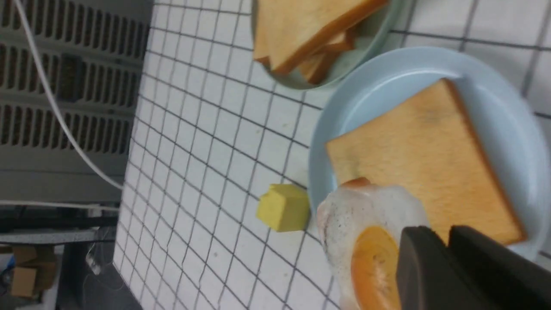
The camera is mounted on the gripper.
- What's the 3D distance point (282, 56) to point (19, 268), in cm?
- 281.9 cm
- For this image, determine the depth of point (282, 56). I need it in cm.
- 33.8 cm
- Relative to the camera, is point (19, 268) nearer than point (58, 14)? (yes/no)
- no
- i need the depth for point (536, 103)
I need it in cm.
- 24.4 cm
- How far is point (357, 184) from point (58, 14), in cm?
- 76.6 cm
